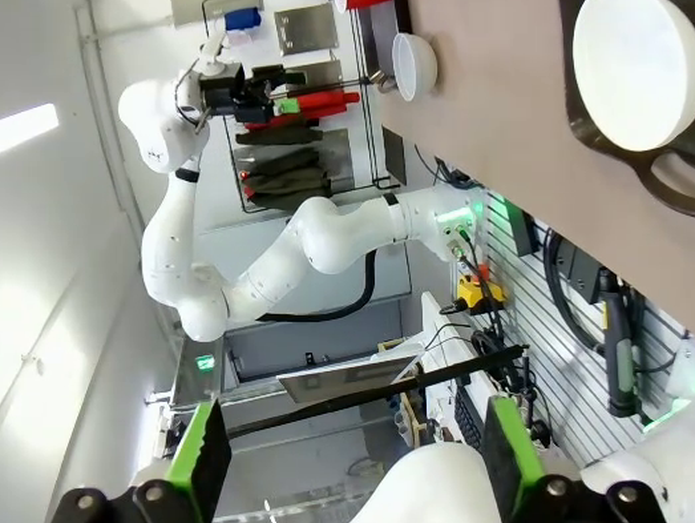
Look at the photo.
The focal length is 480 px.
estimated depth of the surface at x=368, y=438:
402 cm
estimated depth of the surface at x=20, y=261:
216 cm
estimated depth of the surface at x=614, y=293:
55 cm
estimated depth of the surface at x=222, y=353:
453 cm
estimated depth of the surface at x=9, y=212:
212 cm
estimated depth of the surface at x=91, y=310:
288 cm
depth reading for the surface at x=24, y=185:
230 cm
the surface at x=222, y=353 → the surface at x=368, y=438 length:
163 cm
